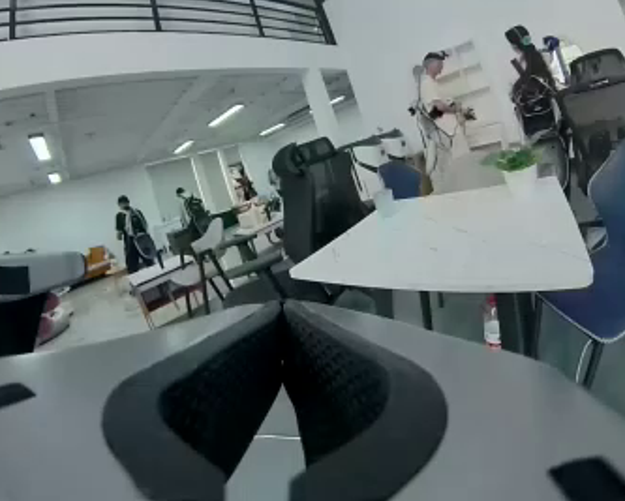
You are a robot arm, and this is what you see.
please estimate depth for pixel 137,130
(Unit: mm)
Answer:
3881 millimetres.
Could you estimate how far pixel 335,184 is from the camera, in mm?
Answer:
1995 millimetres.
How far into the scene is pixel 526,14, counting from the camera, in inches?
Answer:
81.3 inches.
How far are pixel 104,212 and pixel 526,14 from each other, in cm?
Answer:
797.9 centimetres.
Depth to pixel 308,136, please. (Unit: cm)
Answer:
657.4 centimetres.
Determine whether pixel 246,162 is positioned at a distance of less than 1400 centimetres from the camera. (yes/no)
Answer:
Yes.
